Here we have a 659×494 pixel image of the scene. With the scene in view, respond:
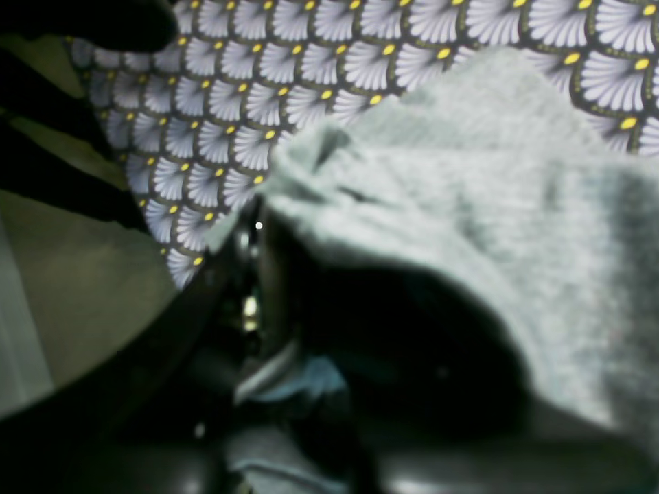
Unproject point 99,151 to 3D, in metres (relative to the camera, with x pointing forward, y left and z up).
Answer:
(1.083, 0.702, 0.290)

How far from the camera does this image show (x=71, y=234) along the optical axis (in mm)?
1127

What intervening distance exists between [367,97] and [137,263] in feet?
3.411

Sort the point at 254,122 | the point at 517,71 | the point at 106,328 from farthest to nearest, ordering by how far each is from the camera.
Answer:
the point at 106,328 > the point at 254,122 > the point at 517,71

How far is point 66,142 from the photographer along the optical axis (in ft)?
3.713

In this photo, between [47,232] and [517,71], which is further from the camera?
[47,232]

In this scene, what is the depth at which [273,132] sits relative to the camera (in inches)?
8.57

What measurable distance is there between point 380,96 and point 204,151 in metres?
0.111

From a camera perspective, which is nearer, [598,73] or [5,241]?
[598,73]

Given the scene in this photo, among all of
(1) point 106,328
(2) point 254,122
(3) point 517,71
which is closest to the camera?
(3) point 517,71

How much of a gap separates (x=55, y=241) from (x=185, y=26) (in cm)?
121.1

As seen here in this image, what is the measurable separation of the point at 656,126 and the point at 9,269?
63.55 inches

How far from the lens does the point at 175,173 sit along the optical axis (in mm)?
234

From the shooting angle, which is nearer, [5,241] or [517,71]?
[517,71]

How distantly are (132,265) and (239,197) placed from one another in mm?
993

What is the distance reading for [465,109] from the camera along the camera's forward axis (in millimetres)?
153

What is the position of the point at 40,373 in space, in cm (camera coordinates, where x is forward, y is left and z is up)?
(108.8, 90.2, -39.6)

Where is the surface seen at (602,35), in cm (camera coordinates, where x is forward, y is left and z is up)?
(17.7, -12.0, 9.4)

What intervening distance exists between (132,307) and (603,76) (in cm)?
114.5

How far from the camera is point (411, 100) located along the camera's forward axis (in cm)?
16.1

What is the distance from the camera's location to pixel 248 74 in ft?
0.736

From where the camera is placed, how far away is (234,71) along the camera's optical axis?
227 millimetres

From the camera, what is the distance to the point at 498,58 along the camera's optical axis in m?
0.164
